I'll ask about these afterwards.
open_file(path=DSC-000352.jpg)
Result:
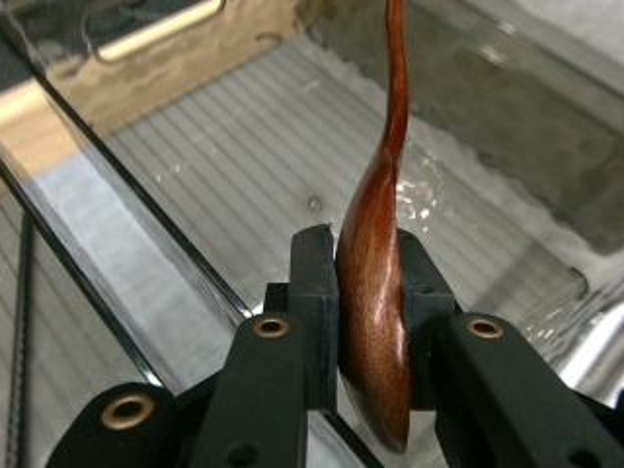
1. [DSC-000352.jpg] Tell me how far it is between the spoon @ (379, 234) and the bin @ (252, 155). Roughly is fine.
I'd say 170 millimetres.
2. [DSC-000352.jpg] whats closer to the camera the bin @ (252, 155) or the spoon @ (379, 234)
The spoon is closer to the camera.
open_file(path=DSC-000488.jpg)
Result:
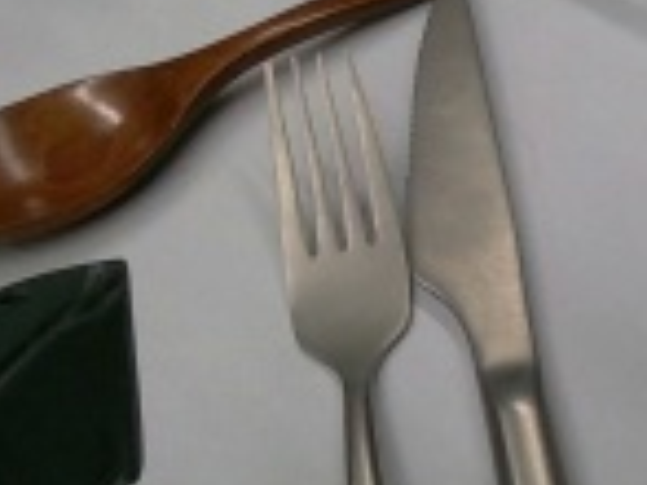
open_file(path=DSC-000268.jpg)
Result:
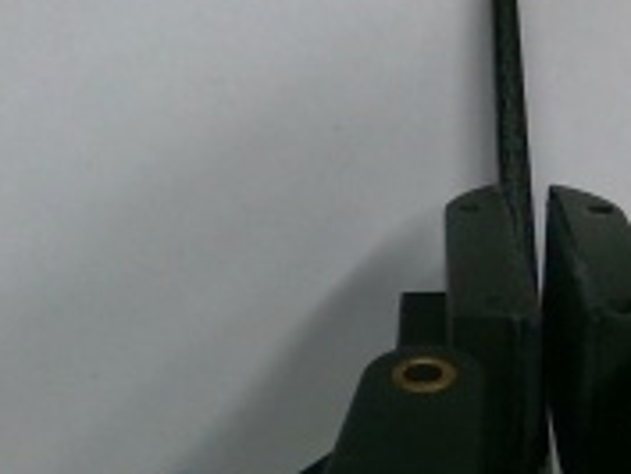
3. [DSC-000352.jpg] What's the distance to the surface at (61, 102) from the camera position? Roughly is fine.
Close to 157 millimetres.
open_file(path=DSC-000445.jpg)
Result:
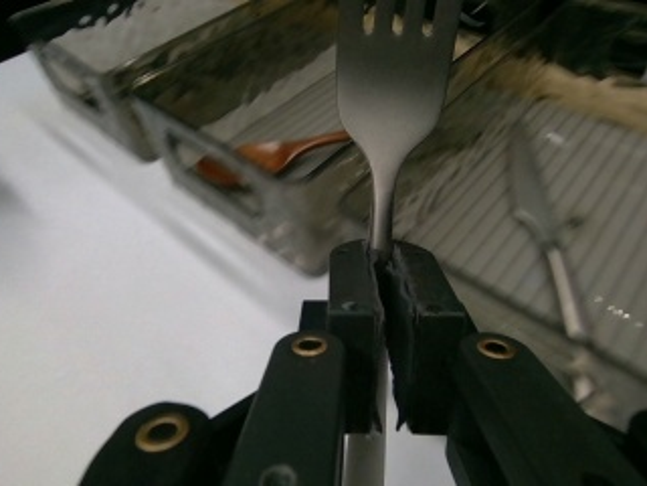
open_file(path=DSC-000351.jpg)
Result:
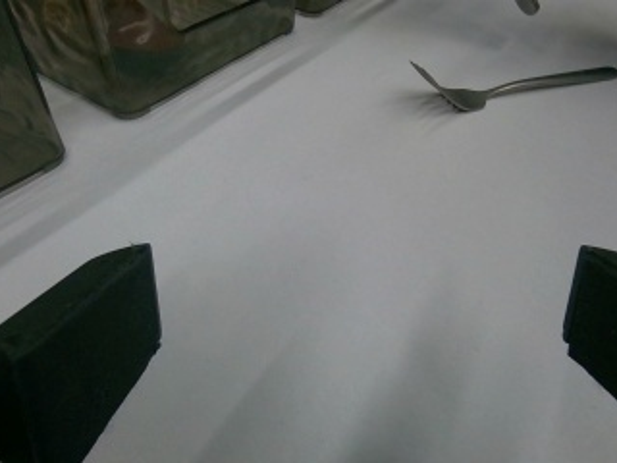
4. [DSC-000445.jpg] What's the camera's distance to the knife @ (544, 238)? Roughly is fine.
Its depth is about 257 millimetres.
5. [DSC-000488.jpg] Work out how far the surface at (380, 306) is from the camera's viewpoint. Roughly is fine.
Roughly 181 millimetres.
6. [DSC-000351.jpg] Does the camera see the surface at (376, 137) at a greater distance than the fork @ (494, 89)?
no
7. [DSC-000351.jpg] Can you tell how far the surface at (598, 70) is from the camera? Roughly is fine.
Roughly 293 millimetres.
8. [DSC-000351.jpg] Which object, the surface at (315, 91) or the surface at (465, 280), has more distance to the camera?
It would be the surface at (315, 91).
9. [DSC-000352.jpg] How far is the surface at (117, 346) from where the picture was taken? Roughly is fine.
Around 187 millimetres.
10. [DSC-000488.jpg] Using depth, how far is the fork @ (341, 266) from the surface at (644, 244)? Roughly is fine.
My estimate is 59 millimetres.
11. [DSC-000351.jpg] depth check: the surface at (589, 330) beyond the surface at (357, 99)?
no
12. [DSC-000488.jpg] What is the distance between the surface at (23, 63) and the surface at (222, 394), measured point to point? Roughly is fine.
127 millimetres or so.
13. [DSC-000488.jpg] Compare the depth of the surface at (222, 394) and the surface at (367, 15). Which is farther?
The surface at (367, 15) is the more distant one.
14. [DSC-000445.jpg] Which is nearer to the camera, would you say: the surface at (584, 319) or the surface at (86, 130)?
Closer: the surface at (584, 319)
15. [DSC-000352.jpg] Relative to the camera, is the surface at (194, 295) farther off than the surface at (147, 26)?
no
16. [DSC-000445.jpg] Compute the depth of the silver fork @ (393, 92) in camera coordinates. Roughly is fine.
Close to 81 millimetres.
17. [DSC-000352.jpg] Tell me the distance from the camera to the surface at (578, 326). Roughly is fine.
Maybe 202 millimetres.
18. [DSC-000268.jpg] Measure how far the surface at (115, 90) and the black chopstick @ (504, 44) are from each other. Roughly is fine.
Just about 68 millimetres.
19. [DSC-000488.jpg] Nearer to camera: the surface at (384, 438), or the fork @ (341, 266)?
the surface at (384, 438)
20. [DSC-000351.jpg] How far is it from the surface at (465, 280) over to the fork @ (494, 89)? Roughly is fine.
The distance is about 158 millimetres.
